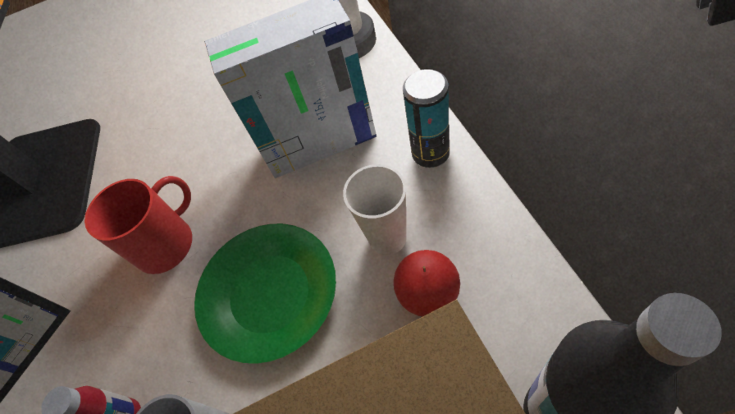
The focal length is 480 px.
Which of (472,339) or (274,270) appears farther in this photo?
(274,270)

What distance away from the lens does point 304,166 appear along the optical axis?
0.686 metres

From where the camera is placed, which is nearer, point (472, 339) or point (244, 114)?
point (472, 339)

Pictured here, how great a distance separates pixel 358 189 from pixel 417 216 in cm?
10.8

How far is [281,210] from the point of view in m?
0.654

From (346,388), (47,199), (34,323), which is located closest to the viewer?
(346,388)

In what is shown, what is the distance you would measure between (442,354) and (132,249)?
38.9 cm

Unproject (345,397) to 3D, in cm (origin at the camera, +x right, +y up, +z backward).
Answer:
(-1.9, -17.0, -42.3)

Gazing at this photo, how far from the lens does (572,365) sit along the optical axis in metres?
0.306

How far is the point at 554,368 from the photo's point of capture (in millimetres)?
325

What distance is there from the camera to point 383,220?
19.73 inches

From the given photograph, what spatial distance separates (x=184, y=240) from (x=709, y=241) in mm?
685

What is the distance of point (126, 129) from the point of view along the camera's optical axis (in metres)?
0.789

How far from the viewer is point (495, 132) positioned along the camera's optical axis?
1.098 metres

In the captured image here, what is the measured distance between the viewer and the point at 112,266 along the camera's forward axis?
653 mm

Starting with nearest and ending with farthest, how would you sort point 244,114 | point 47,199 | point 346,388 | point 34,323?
1. point 346,388
2. point 34,323
3. point 244,114
4. point 47,199

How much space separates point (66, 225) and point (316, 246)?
387mm

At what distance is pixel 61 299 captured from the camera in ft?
2.098

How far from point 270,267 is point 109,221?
216mm

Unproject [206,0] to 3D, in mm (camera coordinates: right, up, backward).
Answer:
(-319, 409, -942)

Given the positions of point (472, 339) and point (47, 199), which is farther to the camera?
point (47, 199)

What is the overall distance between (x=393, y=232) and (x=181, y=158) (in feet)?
1.270

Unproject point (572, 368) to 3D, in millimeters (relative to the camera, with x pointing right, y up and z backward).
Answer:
(132, -103, -305)
